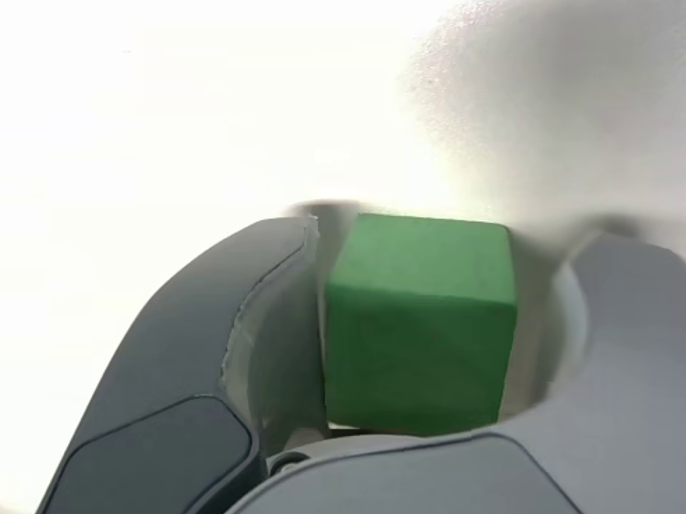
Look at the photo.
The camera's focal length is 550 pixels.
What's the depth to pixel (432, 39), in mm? It's 127 mm away.
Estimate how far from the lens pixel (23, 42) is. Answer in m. 0.146 m from the camera.
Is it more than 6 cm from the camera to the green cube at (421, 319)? Yes
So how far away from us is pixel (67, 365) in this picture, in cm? It's about 20.0 cm away.
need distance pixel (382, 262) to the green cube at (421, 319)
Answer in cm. Around 1.6 cm, point to point.
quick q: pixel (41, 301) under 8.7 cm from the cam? No
